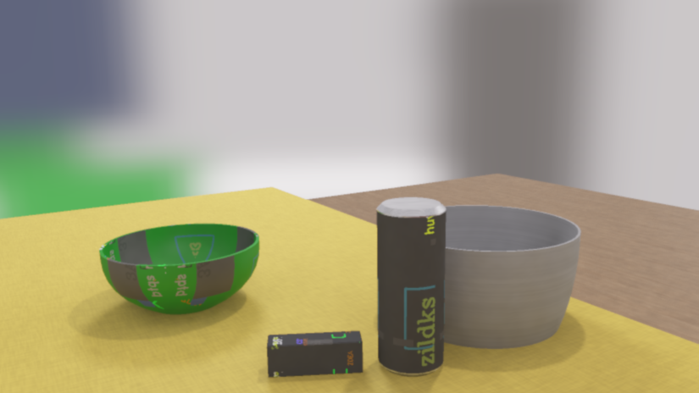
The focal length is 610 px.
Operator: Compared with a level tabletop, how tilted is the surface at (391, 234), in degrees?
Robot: 90°.
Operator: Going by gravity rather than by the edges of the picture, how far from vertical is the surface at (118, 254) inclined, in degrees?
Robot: 10°.
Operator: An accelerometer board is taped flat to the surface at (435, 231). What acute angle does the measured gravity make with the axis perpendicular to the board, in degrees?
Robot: 90°.
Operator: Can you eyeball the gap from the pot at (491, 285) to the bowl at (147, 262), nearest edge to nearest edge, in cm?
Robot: 13.7 cm.
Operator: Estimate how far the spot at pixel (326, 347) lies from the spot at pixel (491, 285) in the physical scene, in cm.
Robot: 14.3 cm.
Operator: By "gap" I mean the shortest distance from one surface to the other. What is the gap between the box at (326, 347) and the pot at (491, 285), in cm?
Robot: 6.7 cm.
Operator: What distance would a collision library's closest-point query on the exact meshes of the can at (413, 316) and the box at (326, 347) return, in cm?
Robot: 1.4 cm.
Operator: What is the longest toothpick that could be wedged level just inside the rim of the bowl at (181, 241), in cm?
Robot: 15.4 cm.
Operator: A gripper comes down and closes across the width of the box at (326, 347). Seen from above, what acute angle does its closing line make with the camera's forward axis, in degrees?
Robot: 5°.
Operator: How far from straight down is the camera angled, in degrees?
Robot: 78°.
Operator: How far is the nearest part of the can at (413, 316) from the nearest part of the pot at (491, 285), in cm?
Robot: 1.1 cm.
